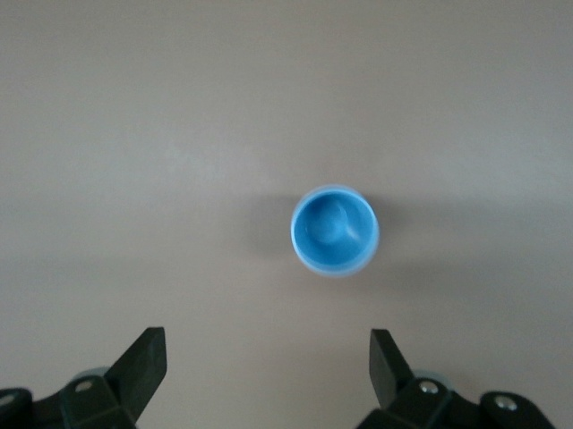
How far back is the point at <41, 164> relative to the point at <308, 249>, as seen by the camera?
5.8 cm.
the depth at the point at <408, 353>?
43.7 cm.
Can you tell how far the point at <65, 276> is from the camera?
44.3 cm.
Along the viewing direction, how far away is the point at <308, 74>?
41.3 cm.
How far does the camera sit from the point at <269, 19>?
40.9 cm.
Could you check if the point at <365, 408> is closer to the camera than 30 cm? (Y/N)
N.
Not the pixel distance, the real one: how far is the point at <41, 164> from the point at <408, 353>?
52.1 cm.
